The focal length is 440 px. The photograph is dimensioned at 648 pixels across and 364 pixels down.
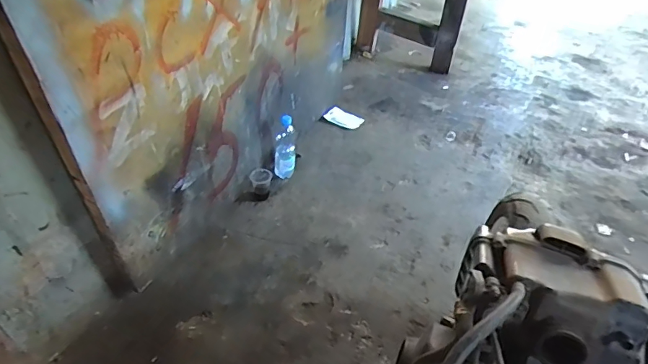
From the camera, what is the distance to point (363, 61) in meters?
2.295

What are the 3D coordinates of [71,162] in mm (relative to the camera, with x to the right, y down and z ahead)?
(-487, -38, 858)

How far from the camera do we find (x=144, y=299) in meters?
1.241

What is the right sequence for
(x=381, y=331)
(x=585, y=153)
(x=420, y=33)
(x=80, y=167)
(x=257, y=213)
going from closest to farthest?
(x=80, y=167), (x=381, y=331), (x=257, y=213), (x=585, y=153), (x=420, y=33)

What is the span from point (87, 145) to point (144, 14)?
11.07 inches

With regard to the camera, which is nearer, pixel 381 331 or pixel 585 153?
pixel 381 331

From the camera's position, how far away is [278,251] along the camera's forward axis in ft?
4.465

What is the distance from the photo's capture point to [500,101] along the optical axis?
203.7cm

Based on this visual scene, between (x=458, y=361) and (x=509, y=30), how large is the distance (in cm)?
259.8

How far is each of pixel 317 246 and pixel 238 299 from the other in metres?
0.301

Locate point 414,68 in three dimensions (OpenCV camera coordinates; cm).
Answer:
(45.8, -57.4, 224.3)

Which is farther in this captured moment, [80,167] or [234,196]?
[234,196]

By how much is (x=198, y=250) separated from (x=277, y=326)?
35.2cm

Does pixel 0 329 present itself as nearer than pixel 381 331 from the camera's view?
Yes

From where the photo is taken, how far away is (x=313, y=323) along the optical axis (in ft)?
3.886

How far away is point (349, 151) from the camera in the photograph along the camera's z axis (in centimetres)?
173.1

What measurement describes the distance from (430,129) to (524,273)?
1367mm

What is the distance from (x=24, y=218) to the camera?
86.9cm

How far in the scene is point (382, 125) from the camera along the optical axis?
1.875m

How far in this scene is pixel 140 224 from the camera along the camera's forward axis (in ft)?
3.508

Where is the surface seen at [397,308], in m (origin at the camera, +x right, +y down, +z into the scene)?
(0.199, 0.344, 1.208)

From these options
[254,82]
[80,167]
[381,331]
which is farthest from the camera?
[254,82]

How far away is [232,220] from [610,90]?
6.244 feet
